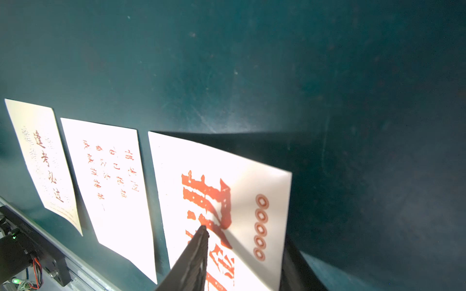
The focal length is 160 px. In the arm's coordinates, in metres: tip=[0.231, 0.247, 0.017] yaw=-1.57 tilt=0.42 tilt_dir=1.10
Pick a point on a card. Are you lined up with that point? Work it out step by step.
Card: pixel (222, 191)
Going straight down, the gripper lands at: (236, 236)
Gap right in the image ≈ -0.007 m
Gap up in the image ≈ 0.029 m
Image right, in the arm's axes = (cos(yaw), sin(yaw)) = (cos(-1.57), sin(-1.57)) = (0.001, -1.000)
Image up, in the arm's axes = (-sin(yaw), cos(yaw)) = (1.000, 0.001)
Move = gap right * image right + gap up * image up = -0.007 * (0.001, -1.000) + 0.029 * (1.000, 0.001) = (0.029, 0.007) m
Goal = tip + move = (0.231, 0.247) + (0.029, 0.007) = (0.260, 0.254) m
Distance to move = sqrt(0.029^2 + 0.007^2) = 0.030 m
Lined up (within 0.02 m)? 0.030 >= 0.02, so no
